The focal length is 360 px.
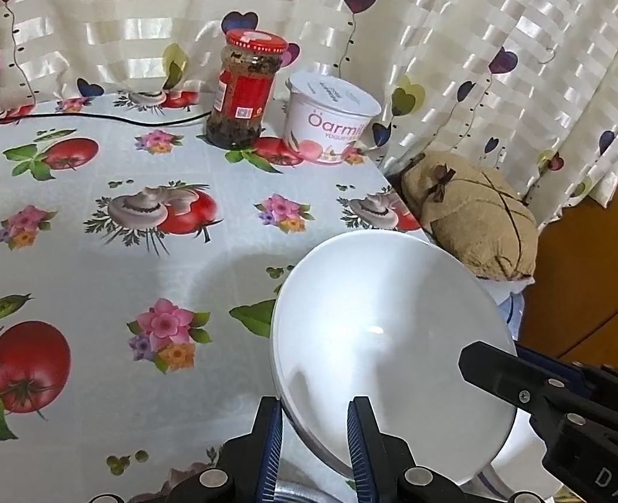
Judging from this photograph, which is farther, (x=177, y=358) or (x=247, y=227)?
(x=247, y=227)

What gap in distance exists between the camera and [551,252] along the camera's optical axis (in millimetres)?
815

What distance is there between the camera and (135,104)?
429 mm

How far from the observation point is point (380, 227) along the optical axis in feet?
1.259

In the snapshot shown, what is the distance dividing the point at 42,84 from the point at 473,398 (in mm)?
571

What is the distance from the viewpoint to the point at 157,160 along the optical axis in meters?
0.355

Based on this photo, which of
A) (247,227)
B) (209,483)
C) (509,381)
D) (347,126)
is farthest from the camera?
(347,126)

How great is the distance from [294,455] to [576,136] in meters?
0.840

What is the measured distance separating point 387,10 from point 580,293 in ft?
2.598

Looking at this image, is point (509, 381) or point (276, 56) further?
point (276, 56)

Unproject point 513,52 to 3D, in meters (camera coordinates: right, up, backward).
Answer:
(0.380, 0.401, -0.540)

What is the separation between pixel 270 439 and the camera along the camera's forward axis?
87 millimetres

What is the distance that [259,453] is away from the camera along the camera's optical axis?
8.0cm

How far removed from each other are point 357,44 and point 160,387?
1.631ft

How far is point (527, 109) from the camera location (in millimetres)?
665

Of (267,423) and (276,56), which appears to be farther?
(276,56)

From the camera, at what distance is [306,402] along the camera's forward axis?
0.127 m

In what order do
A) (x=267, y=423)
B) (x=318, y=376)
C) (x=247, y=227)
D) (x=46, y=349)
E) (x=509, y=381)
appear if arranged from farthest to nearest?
(x=247, y=227), (x=46, y=349), (x=318, y=376), (x=509, y=381), (x=267, y=423)

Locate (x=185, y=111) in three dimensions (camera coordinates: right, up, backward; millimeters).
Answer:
(-164, 195, -446)

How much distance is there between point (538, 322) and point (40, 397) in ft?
3.486

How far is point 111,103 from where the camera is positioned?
0.417 meters

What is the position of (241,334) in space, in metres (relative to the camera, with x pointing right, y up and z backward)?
(-0.047, -0.056, -0.243)

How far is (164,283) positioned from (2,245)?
0.158 m
